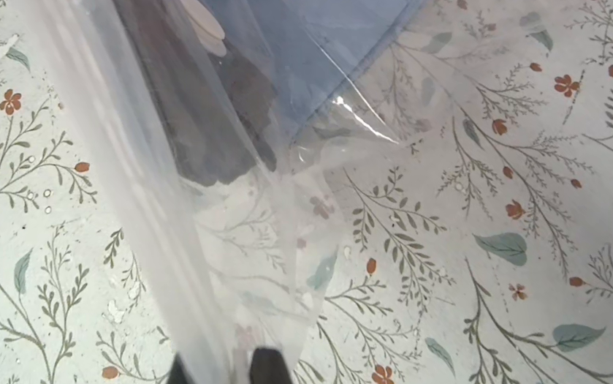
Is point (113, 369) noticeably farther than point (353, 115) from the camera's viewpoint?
No

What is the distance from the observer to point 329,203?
0.362 metres

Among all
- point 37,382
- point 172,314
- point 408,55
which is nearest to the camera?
point 172,314

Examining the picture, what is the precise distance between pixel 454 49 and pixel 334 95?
0.101 metres

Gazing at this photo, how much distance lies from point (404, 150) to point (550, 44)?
0.142 metres

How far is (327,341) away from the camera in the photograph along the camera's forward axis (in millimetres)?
346

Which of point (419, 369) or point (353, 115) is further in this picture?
point (353, 115)

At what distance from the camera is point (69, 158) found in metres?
0.354

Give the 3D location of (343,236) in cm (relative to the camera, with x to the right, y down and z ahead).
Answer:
(2.2, 2.6, 35.9)

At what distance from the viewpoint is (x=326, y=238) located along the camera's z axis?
358mm

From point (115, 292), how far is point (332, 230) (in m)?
0.157

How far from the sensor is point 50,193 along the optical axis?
34.8 cm

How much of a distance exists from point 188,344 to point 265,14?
34.1cm

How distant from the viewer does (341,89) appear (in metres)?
0.379

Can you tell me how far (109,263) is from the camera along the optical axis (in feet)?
1.127

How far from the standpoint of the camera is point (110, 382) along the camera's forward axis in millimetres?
330

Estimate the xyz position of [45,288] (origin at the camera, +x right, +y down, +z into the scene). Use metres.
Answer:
(-0.185, 0.063, 0.337)

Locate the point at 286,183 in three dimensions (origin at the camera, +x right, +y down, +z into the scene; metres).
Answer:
(-0.017, -0.007, 0.361)

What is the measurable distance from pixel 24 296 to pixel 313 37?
280 millimetres

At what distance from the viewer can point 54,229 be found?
344mm

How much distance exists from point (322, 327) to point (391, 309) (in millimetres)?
47

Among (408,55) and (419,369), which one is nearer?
(419,369)

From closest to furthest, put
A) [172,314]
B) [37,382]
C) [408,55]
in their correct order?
[172,314] < [37,382] < [408,55]
